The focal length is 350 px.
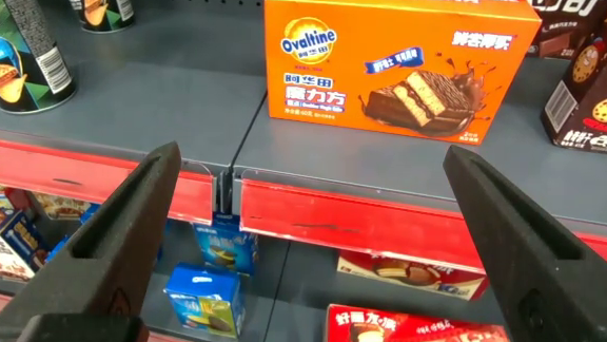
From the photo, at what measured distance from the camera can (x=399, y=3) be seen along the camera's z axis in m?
0.222

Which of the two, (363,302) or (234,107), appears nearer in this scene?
(234,107)

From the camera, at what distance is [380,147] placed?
0.887 ft

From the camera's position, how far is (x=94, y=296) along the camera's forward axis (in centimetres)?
6.4

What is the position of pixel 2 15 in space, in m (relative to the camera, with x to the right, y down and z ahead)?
(-0.224, -0.116, 0.244)

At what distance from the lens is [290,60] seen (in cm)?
25.7

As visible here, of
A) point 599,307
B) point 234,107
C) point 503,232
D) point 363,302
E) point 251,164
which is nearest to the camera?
point 599,307

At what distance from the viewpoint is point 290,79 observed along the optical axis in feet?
0.878

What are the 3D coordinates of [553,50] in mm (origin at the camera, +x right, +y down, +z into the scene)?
(272, -132, 379)

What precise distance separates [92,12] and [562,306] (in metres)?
0.513

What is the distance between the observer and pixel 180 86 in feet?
1.090

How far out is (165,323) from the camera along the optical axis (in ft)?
1.775

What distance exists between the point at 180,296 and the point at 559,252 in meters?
0.477

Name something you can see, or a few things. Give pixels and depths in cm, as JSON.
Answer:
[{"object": "orange biscuit box", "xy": [397, 54], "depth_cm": 23.8}]

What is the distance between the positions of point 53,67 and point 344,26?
0.251m

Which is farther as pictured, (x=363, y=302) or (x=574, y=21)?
(x=363, y=302)

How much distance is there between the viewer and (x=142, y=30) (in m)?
0.432

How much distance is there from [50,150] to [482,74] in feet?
1.105
